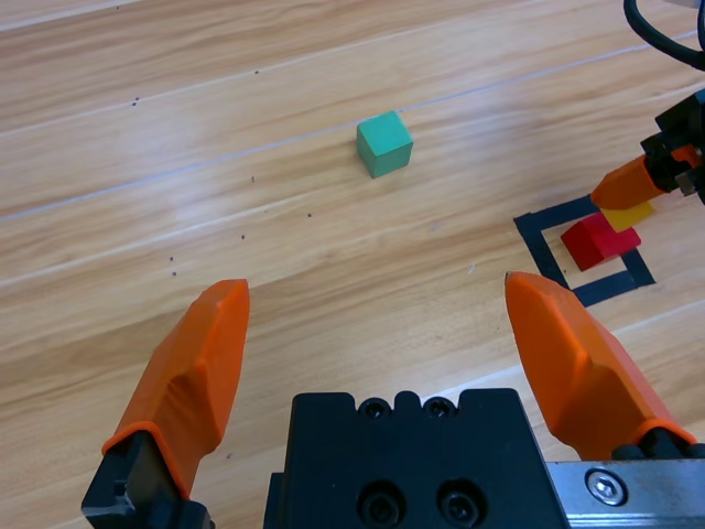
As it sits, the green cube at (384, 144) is 4.0 cm tall.
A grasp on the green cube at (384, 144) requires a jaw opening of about 5.2 cm.
